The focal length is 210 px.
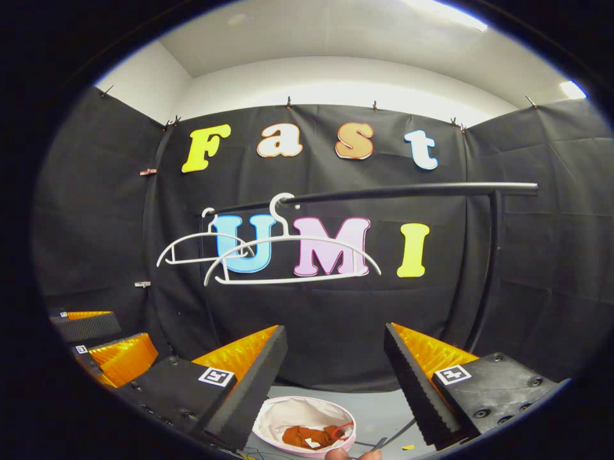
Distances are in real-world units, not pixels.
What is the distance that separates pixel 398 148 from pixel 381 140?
0.351 feet

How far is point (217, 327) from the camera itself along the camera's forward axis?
900mm

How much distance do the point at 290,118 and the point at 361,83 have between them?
637mm

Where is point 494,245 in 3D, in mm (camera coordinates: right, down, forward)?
(219, 20, 166)

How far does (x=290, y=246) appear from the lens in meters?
0.88

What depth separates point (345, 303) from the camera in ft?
2.88

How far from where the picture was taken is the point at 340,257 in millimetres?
869

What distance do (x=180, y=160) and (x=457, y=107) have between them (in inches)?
77.93

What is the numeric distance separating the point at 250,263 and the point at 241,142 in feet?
2.30

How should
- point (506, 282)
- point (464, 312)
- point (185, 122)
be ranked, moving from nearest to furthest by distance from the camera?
point (506, 282) < point (464, 312) < point (185, 122)

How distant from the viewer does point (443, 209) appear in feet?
2.92

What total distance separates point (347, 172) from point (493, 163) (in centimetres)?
85.9

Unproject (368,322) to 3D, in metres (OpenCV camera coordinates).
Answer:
(0.288, 0.512, 0.873)

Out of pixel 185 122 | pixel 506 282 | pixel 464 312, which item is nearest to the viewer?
pixel 506 282

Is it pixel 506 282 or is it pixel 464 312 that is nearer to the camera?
pixel 506 282

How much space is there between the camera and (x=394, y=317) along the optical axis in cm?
86.9

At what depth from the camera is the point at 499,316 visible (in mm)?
577

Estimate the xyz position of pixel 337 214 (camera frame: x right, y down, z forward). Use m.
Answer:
(0.134, -0.080, 0.904)

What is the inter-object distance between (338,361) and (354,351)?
114 millimetres

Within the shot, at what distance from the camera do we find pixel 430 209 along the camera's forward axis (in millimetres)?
895

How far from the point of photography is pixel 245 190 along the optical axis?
944mm

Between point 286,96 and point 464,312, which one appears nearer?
point 464,312
